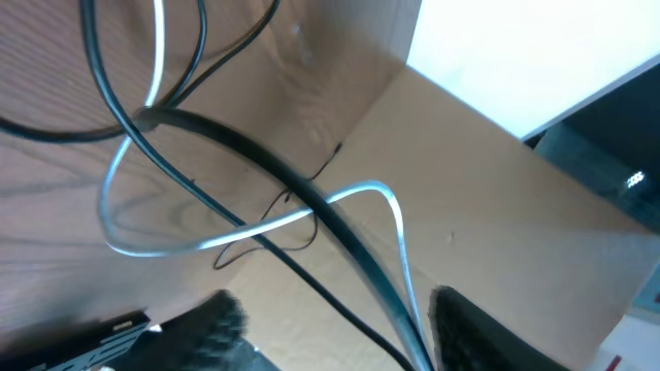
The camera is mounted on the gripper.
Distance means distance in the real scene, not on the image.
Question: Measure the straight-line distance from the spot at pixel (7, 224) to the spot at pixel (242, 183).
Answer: Looks like 30.5 cm.

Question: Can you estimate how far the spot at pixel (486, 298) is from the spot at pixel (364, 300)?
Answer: Estimated: 29.1 cm.

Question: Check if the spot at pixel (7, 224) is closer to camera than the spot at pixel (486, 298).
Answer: Yes.

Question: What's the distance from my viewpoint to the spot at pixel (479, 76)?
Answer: 75.1 cm from the camera.

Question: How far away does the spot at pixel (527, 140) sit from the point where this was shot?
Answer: About 83.5 cm from the camera.

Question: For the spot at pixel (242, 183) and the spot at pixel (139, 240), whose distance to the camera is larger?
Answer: the spot at pixel (242, 183)

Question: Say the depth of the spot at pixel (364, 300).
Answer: Roughly 81.8 cm.

